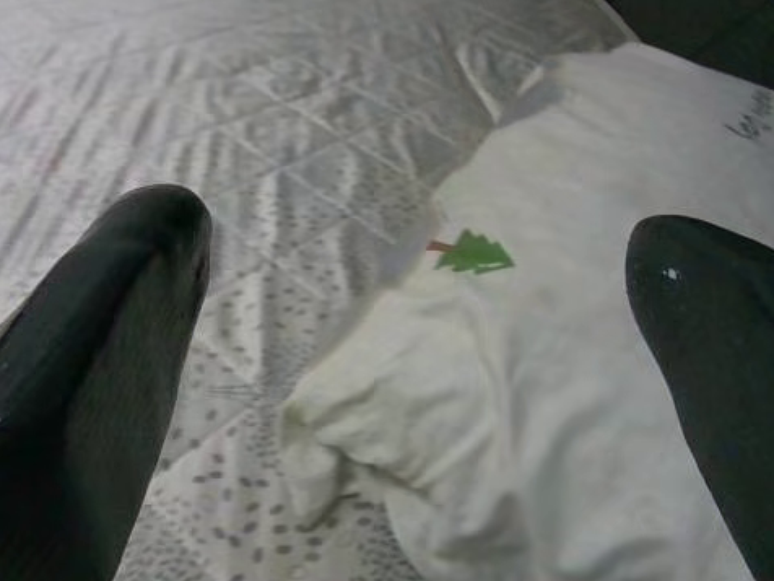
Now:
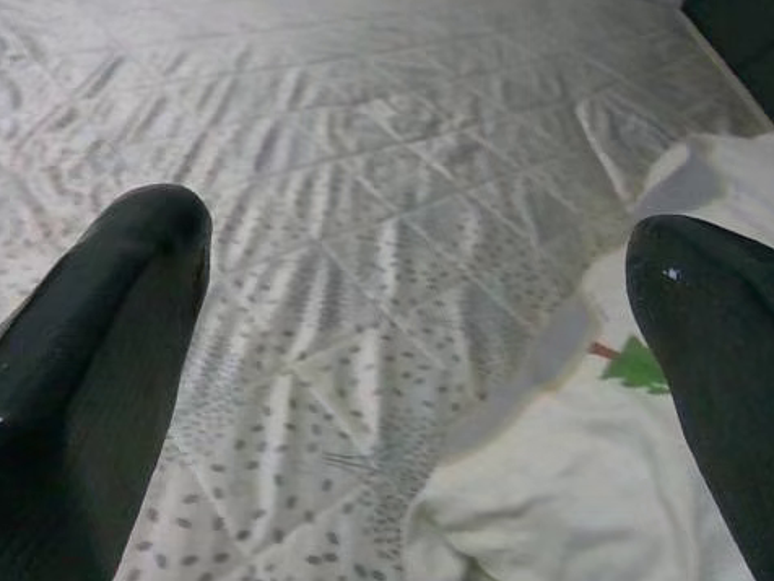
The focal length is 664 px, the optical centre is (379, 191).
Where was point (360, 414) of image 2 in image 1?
[242, 349]
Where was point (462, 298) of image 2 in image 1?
[342, 234]
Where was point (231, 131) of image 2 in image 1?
[108, 112]
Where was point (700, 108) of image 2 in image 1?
[576, 37]
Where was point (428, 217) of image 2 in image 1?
[308, 166]
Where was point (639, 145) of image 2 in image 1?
[515, 77]
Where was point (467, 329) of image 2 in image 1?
[346, 261]
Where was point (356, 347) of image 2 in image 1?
[239, 291]
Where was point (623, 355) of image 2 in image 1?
[457, 247]
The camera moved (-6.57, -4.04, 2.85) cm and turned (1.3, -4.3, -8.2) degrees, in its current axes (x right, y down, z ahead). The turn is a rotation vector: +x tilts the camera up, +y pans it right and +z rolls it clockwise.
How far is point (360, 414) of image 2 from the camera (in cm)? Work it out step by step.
Match in image 1: (242, 349)
Lens distortion: small
Corrected for the turn = (242, 349) rotated by (-1.3, 4.3, 8.2) degrees = (271, 345)
Parallax in x = 271 − 360 = -89 px
Pixels from centre = 271 − 379 = -108 px
Depth = (focal length × move right − pixels from centre × move ahead) / parallax = (664 × (-6.57) − (-108) × 2.85) / (-89) = (-4362.48 − (-307.8)) / (-89) = -4054.68 / (-89) = 45.6 cm
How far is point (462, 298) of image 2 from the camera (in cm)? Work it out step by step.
Match in image 1: (342, 234)
Lens distortion: small
Corrected for the turn = (342, 234) rotated by (-1.3, 4.3, 8.2) degrees = (385, 247)
Parallax in x = 385 − 462 = -77 px
Pixels from centre = 385 − 379 = 6 px
Depth = (focal length × move right − pixels from centre × move ahead) / parallax = (664 × (-6.57) − 6 × 2.85) / (-77) = (-4362.48 − 17.1) / (-77) = -4379.58 / (-77) = 56.9 cm
